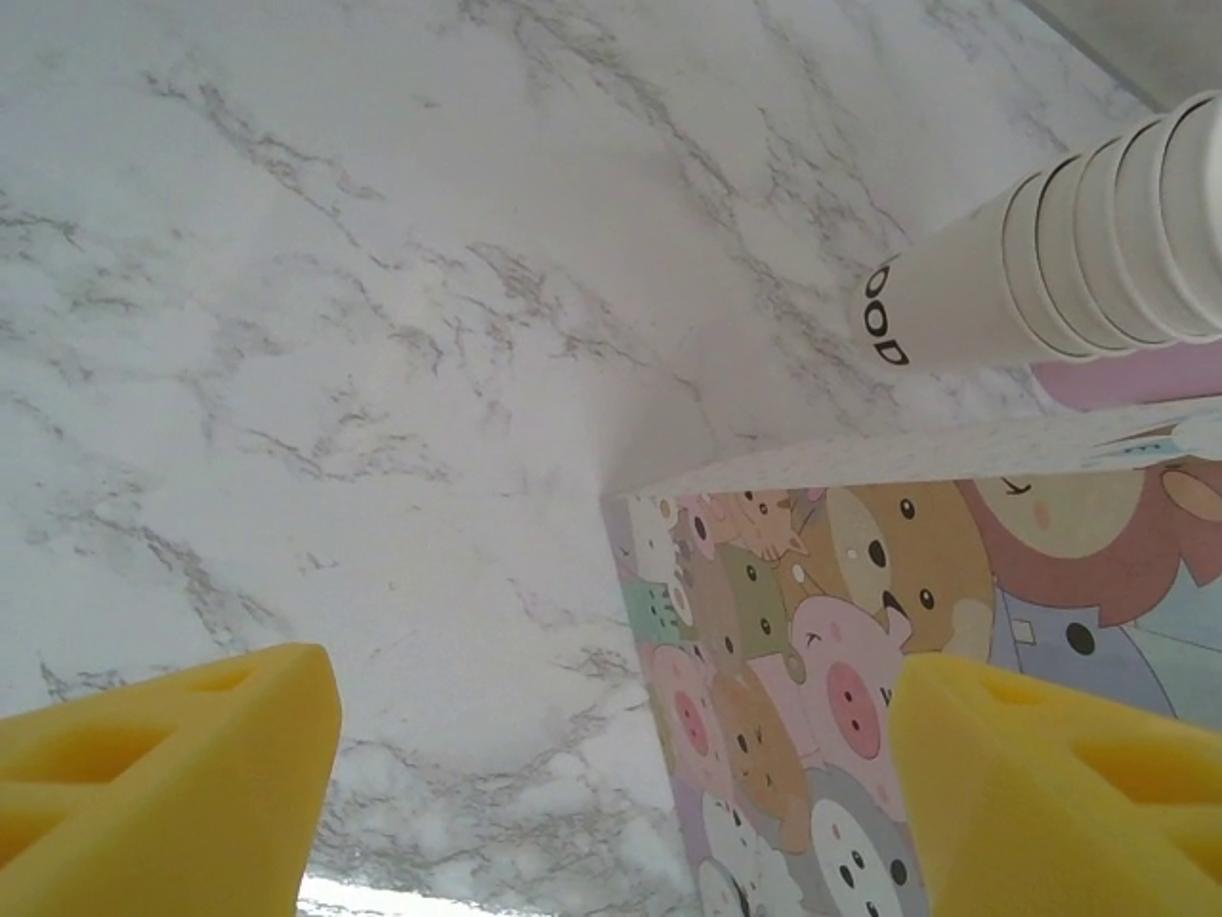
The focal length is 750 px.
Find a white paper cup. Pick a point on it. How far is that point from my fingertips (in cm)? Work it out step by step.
Where the fingertips would meet: at (615, 690), depth ≈ 9.5 cm
White paper cup: at (1159, 285), depth ≈ 26.0 cm
Ahead = object depth − fingertip depth = 26.0 − 9.5 = 16.5 cm
Right of the fingertips ≈ 19.4 cm
Down from the fingertips ≈ -9.0 cm
Straight-line distance = √(ahead² + right² + down²) = √(16.5² + 19.4² + (-9.0)²) = 27.0 cm
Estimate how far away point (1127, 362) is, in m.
0.420
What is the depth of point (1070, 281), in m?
0.286
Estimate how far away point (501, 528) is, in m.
0.333
